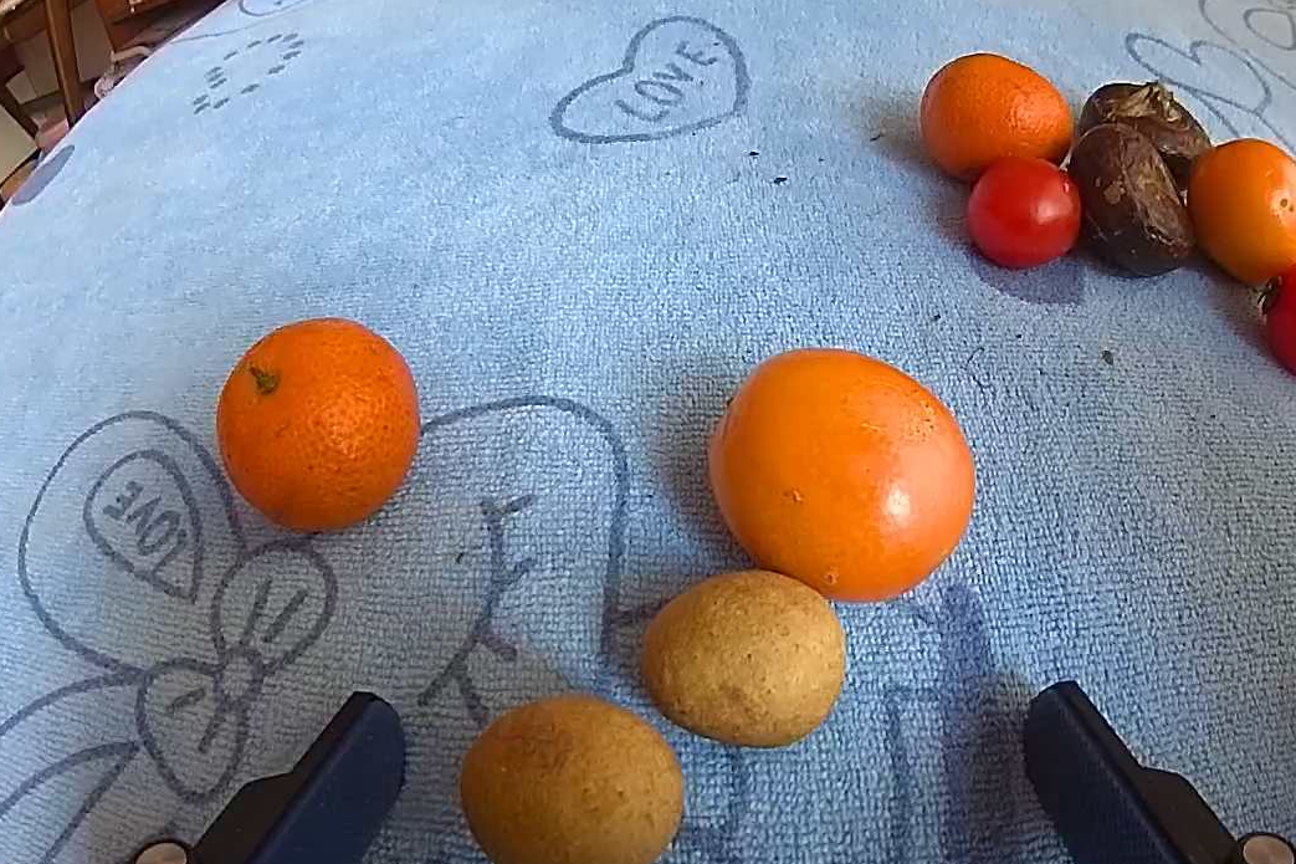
Do you know how wide the large orange at (841,470) is? Answer: Maybe 3.9 cm.
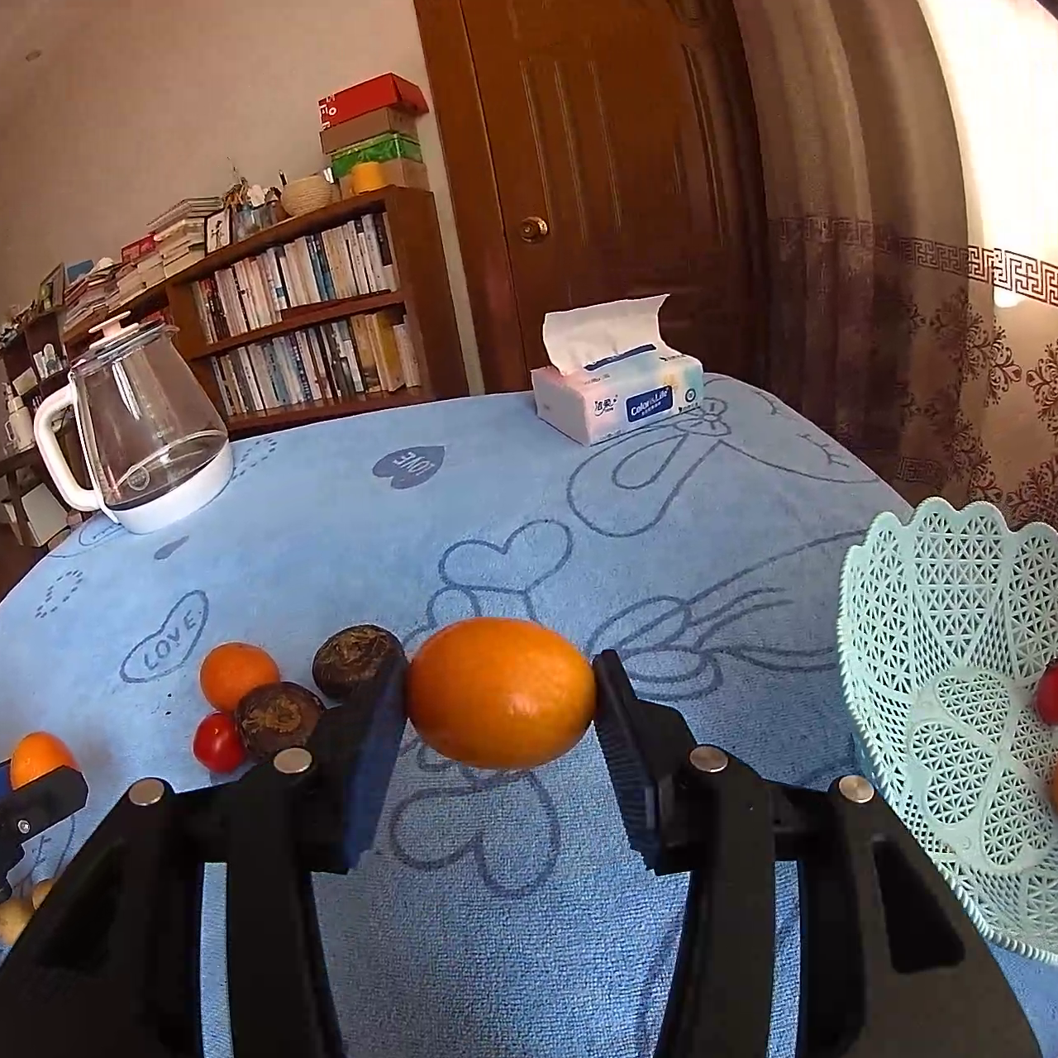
Do you know how wide the small orange at (499,694) is? Answer: Maybe 4.2 cm.
